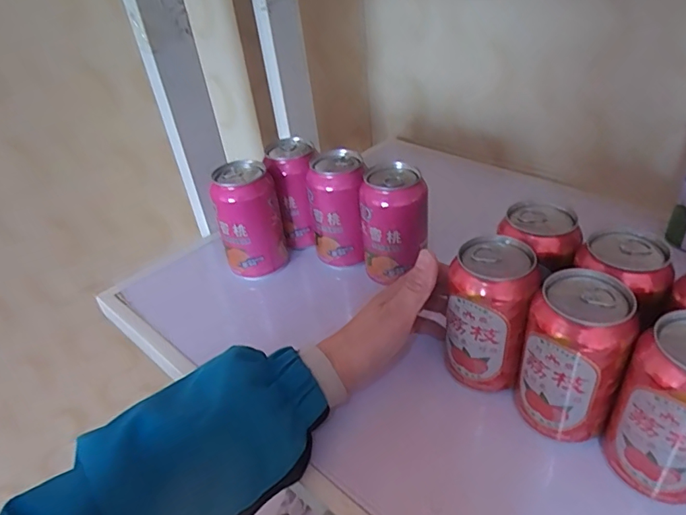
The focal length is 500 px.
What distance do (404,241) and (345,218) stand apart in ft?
0.212

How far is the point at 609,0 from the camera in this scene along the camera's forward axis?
0.540 metres

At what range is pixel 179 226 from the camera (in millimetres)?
891

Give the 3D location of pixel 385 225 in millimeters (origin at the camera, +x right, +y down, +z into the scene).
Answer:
(39, -29, 454)

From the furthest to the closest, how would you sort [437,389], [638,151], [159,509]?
[638,151] → [437,389] → [159,509]

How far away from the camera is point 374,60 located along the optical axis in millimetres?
756

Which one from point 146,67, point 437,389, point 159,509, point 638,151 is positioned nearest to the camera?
point 159,509

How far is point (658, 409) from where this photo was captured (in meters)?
0.271

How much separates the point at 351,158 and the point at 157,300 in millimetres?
278

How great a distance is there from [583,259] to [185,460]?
298 millimetres

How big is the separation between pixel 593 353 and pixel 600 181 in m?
0.374

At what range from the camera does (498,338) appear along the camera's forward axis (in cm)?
34.7

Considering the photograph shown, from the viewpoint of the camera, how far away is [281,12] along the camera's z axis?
0.571 metres

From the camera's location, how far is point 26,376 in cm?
83.9

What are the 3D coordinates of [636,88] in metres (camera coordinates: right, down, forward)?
(0.331, -0.190, 0.551)

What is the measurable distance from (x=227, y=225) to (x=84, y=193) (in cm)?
38.8

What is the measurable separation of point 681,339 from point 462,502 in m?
0.235

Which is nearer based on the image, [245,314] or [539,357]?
[539,357]

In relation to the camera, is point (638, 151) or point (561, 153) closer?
point (638, 151)

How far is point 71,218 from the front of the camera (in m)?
0.759

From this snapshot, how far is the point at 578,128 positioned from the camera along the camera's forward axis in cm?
60.2

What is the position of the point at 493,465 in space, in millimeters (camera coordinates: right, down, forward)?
(130, 179, 427)
